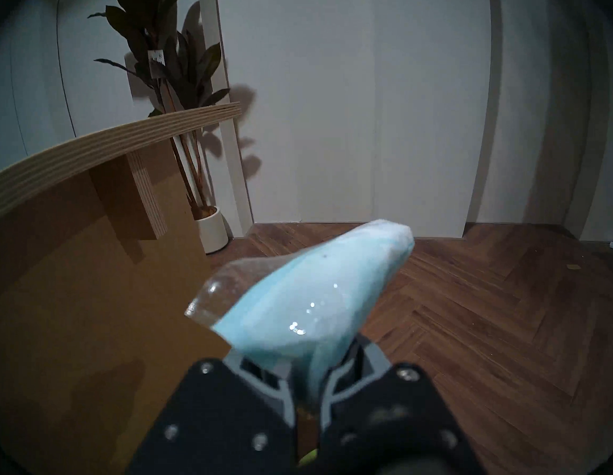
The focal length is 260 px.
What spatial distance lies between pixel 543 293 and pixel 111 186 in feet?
4.66

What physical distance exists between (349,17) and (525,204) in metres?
1.45

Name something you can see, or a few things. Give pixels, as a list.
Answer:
- pale mint packet (313,300)

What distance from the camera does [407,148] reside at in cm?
121.3

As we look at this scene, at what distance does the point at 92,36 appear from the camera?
4.074 feet

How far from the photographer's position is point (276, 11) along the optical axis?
1147mm

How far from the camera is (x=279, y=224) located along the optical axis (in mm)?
1701

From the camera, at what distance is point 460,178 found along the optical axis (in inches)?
48.64

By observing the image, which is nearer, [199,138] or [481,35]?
[481,35]

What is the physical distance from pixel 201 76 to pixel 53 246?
125.7 centimetres

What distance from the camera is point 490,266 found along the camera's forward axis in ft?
3.72

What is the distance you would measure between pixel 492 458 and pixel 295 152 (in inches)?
60.78

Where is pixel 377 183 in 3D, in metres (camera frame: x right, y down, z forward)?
(0.367, -0.278, 1.322)

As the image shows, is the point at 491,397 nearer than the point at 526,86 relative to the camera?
Yes

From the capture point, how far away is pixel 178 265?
328 mm

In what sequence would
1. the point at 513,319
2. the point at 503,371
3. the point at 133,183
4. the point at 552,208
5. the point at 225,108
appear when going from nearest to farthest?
the point at 133,183 → the point at 225,108 → the point at 503,371 → the point at 513,319 → the point at 552,208

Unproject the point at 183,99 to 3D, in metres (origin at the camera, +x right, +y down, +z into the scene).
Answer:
(-0.576, -0.648, 1.140)

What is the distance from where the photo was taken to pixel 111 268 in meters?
0.22
